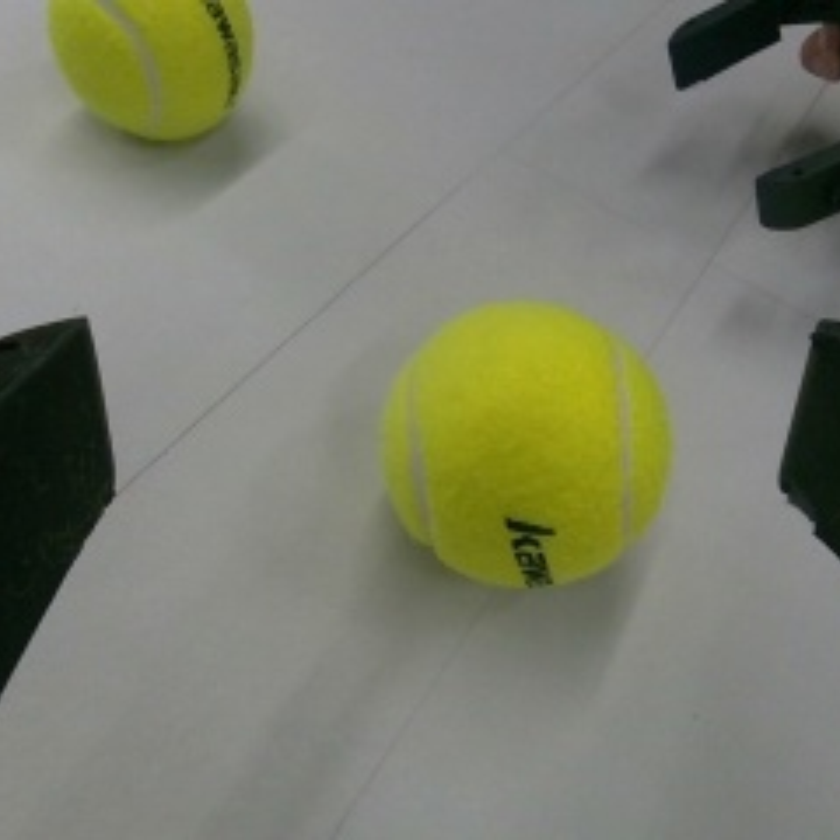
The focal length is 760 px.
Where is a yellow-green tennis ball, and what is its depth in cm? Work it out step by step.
Location: (155, 54)
Edges: (64, 70), (250, 70)
Size in pixels = 250 − 64 = 186 px
True size ≈ 5.9 cm
Depth = focal length × true size ÷ size in pixels = 760 × 5.9 ÷ 186 = 24.1 cm
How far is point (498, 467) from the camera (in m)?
0.153
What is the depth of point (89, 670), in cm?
16.9
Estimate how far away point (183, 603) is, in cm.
18.2
